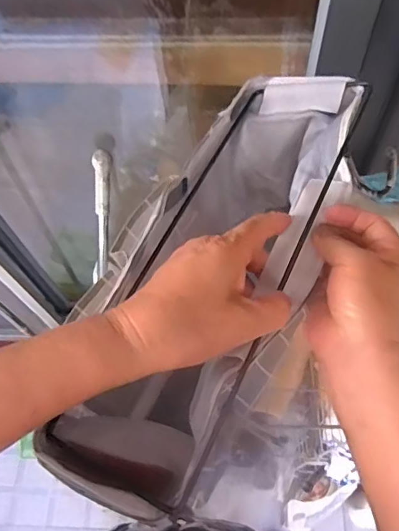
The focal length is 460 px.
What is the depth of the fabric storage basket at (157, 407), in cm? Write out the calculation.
Edges: (325, 76), (79, 494)
Physical size ≈ 44.1 cm
Size in the image = √((325 − 79)² + (494 − 76)²) = 485 px
Distance = focal length × physical size / size in the image = 460 × 44.1 / 485 = 41.8 cm
